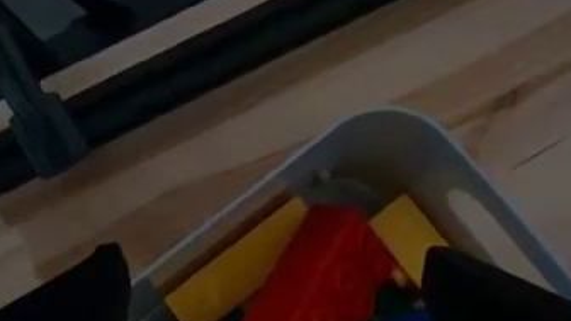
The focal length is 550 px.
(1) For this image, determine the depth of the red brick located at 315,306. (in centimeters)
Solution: ~17.3 centimeters
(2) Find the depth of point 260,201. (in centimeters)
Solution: ~19.6 centimeters
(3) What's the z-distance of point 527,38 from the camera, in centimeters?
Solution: ~26.6 centimeters
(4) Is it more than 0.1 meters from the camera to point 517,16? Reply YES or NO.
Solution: YES
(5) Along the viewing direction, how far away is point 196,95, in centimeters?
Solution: ~24.7 centimeters
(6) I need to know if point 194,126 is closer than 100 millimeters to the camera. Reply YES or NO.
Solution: NO
